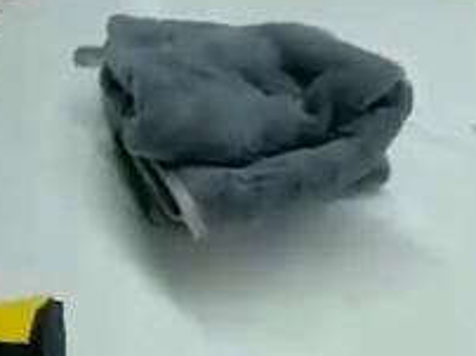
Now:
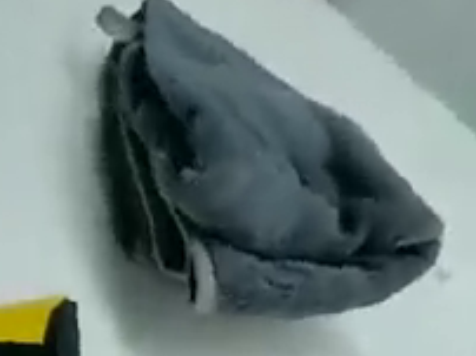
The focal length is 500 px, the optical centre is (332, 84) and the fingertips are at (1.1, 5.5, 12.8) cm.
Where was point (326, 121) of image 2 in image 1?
[270, 33]
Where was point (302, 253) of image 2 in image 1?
[278, 147]
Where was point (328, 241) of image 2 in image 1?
[298, 127]
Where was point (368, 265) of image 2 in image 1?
[347, 134]
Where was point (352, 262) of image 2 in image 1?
[331, 138]
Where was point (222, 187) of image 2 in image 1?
[167, 118]
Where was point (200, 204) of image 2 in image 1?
[151, 140]
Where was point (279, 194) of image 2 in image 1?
[238, 108]
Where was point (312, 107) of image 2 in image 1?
[256, 29]
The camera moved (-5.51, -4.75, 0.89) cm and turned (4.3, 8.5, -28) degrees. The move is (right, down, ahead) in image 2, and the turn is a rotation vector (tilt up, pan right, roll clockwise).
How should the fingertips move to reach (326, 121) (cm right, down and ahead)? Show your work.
In image 1: (270, 33)
Lens distortion: small
With the camera's turn undone = (270, 33) rotated by (-4.3, -8.5, 28) degrees = (220, 27)
Parallax in x = 220 - 326 = -106 px
Pixels from centre = 220 - 332 = -112 px
Depth = (focal length * move right - pixels from centre * move ahead) / parallax = (500 * (-5.51) - (-112) * 0.89) / (-106) = (-2755 - (-99.68)) / (-106) = -2655.32 / (-106) = 25.1 cm
Right of the camera = (x - centre x) * depth / focal length = (326 - 332) * 25.1 / 500 = -0.3 cm
Down from the camera = (y - centre y) * depth / focal length = (121 - 84) * 25.1 / 500 = 1.9 cm
From the fingertips = (right, down, depth) - fingertips = (-0.3, 1.9, 25.1) - (1.1, 5.5, 12.8) = (-1.4, -3.6, 12.3) cm
Between the fingers? no
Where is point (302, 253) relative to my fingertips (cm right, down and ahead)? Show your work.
In image 1: (278, 147)
Lens distortion: small
With the camera's turn undone = (278, 147) rotated by (-4.3, -8.5, 28) degrees = (169, 134)
Parallax in x = 169 - 302 = -133 px
Pixels from centre = 169 - 332 = -163 px
Depth = (focal length * move right - pixels from centre * move ahead) / parallax = (500 * (-5.51) - (-163) * 0.89) / (-133) = (-2755 - (-145.07)) / (-133) = -2609.93 / (-133) = 19.6 cm
Right of the camera: about -1.2 cm
Down from the camera: about 6.9 cm
From the fingertips = (right, down, depth) - fingertips = (-1.2, 6.9, 19.6) - (1.1, 5.5, 12.8) = (-2.3, 1.4, 6.8) cm
Between the fingers? no
